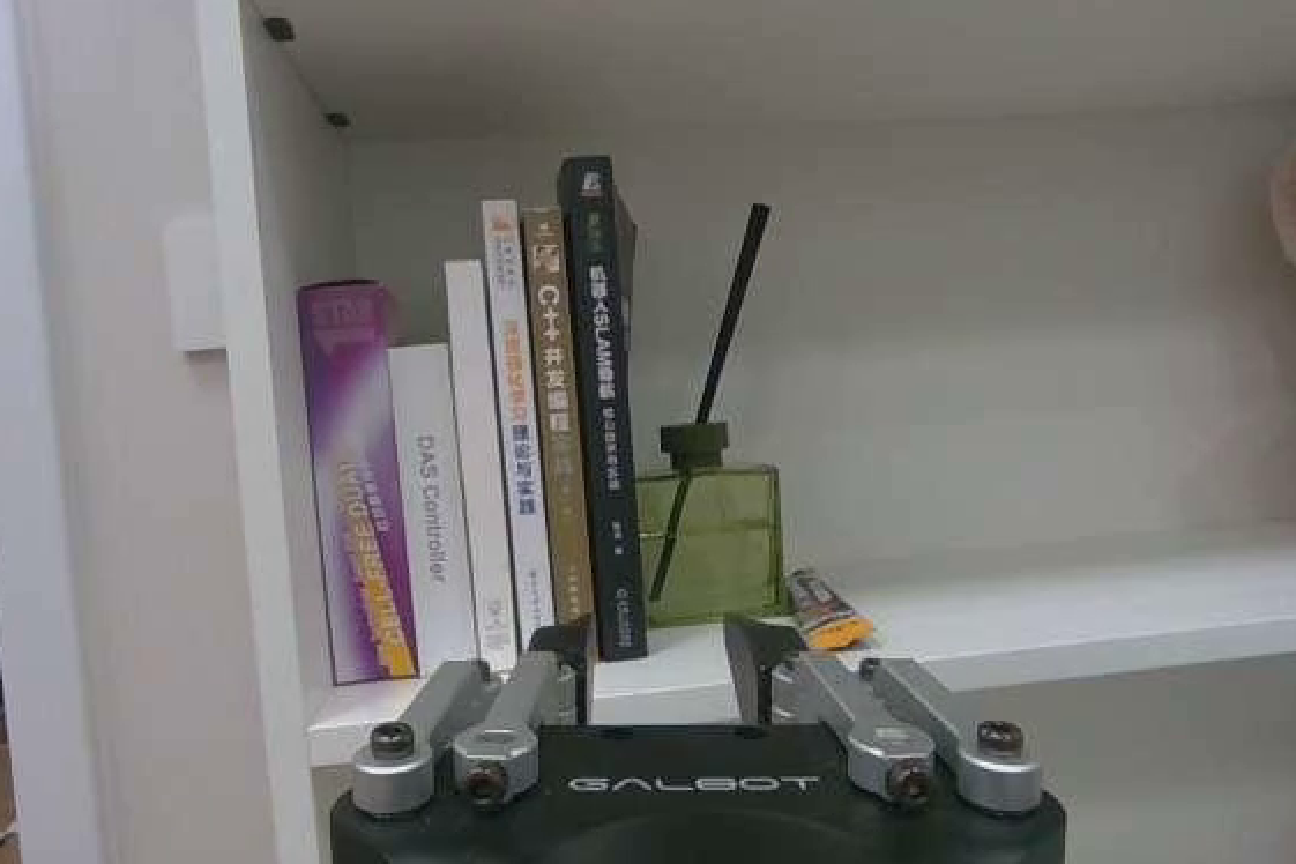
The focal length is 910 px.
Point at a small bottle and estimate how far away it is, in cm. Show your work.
Pixel: (731, 539)
Edges: (704, 426), (716, 620)
Span in the image = √((716 - 704)² + (620 - 426)²) = 194 px
Physical span ≈ 11.5 cm
Depth = focal length · physical span / span in the image = 910 · 11.5 / 194 = 53.9 cm
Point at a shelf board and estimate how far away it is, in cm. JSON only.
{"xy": [1105, 608], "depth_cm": 49.7}
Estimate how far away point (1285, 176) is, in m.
0.66
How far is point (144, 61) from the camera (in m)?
0.62
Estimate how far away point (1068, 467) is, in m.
0.69
